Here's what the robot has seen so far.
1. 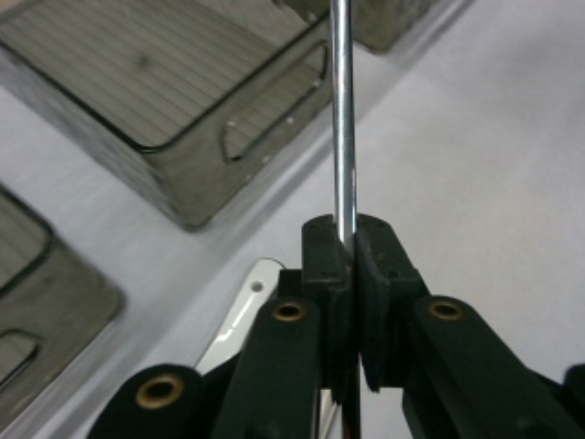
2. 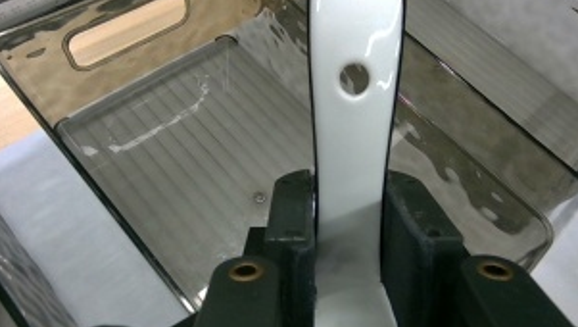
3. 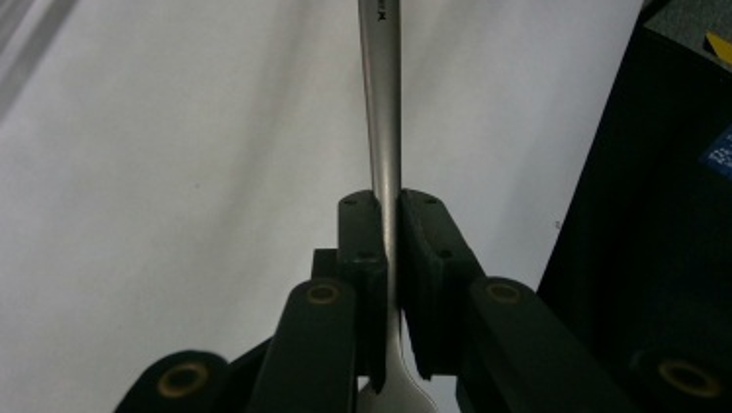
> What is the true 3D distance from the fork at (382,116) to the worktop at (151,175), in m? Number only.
0.105
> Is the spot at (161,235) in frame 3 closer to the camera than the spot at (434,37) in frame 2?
Yes.
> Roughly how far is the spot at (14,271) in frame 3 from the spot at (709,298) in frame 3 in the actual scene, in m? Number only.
0.317
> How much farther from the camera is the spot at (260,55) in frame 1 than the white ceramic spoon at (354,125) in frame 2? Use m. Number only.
0.207
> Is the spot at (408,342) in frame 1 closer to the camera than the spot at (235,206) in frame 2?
Yes.
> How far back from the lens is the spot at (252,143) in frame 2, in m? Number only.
0.290
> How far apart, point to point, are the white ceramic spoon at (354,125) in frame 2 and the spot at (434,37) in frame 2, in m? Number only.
0.318
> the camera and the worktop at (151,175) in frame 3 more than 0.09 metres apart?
Yes.
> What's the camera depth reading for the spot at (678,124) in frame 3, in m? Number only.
0.279
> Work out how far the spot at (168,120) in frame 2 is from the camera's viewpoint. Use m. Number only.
0.293
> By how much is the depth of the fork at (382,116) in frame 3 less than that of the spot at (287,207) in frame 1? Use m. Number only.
0.137
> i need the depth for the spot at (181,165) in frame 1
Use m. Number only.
0.176
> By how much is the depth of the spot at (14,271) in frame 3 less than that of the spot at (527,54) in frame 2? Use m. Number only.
0.204
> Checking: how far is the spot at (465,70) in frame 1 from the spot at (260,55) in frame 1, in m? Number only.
0.151
